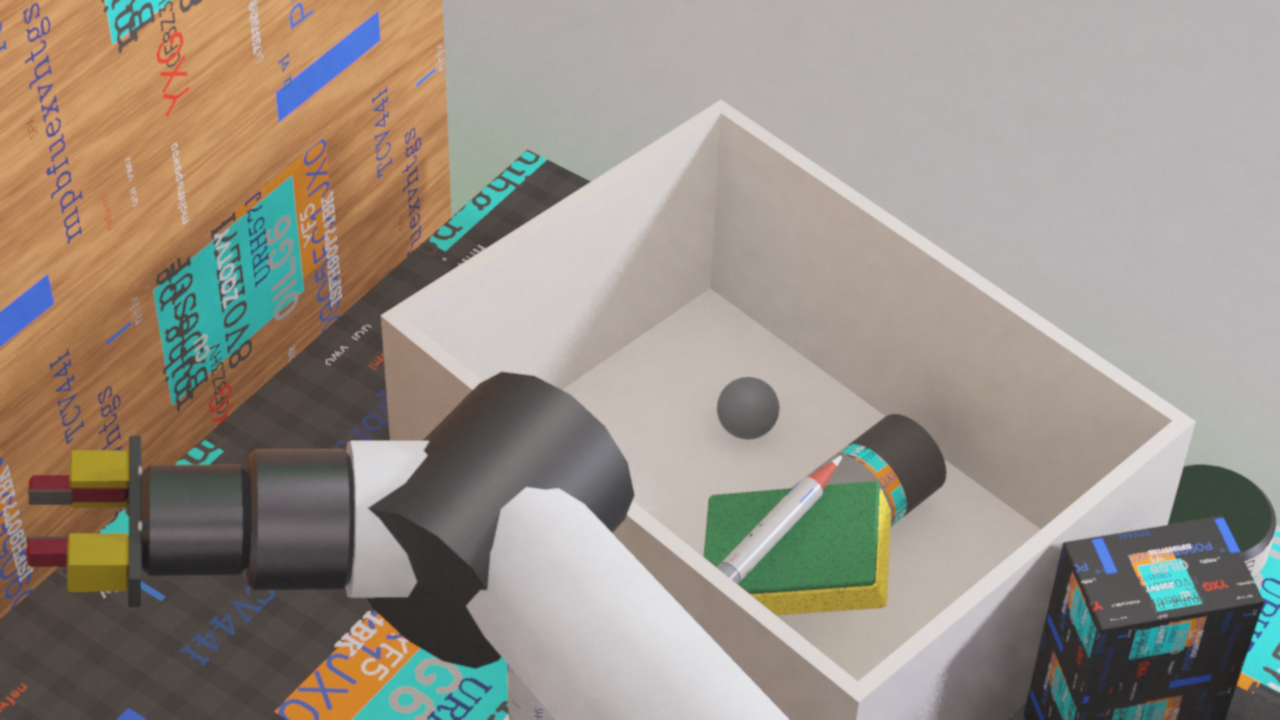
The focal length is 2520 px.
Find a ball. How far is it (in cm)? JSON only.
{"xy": [748, 408], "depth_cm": 169.0}
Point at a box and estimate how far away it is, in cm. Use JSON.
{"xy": [1146, 626], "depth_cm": 141.2}
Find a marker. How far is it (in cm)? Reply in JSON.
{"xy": [776, 523], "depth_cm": 151.8}
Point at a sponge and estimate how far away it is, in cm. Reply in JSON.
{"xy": [812, 550], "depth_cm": 152.8}
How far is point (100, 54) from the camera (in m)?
1.58
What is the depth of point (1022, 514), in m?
1.68
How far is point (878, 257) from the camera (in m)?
1.65
